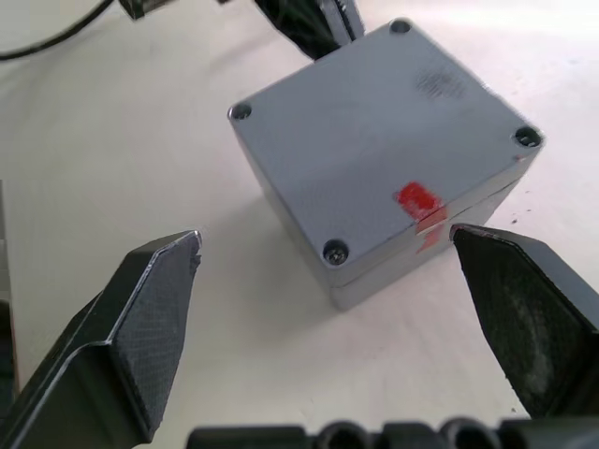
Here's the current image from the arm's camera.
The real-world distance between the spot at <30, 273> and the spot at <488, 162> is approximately 21.0 cm.
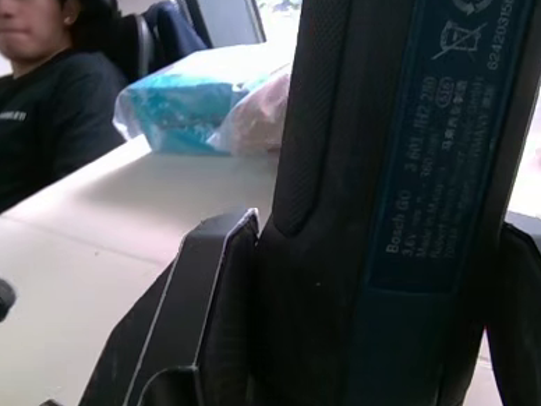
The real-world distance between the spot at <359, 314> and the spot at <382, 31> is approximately 3.6 cm.
